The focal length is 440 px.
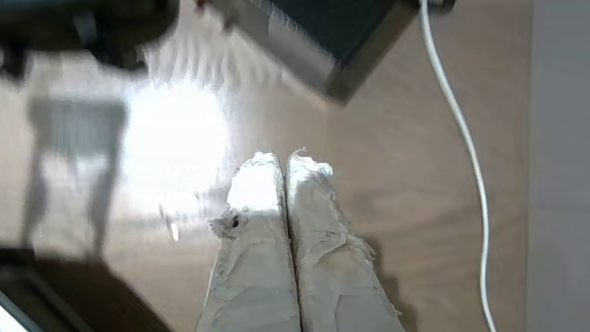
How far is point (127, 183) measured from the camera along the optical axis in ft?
1.911

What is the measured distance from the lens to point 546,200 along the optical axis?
23.63 inches

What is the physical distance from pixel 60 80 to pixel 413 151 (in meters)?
0.497

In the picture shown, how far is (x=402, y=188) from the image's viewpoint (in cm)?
61.8

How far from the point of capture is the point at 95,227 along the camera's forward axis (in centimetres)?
57.4

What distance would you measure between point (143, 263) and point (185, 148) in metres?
0.169

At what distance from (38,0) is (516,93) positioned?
2.000ft

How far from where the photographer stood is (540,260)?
60.6cm

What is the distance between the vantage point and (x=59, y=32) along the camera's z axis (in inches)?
20.61

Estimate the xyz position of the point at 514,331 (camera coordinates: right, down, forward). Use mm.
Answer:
(299, 228, 623)

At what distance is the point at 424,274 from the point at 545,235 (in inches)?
6.23

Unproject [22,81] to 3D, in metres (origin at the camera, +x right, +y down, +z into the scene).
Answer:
(-0.381, -0.119, 0.578)

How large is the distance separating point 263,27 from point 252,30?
0.141 ft

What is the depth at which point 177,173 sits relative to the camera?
1.936 feet

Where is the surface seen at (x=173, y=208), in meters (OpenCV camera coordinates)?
(-0.167, 0.058, 0.586)

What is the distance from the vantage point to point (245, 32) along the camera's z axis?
1.972 feet

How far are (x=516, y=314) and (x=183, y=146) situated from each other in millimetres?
512

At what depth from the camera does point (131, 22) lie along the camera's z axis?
0.560 metres
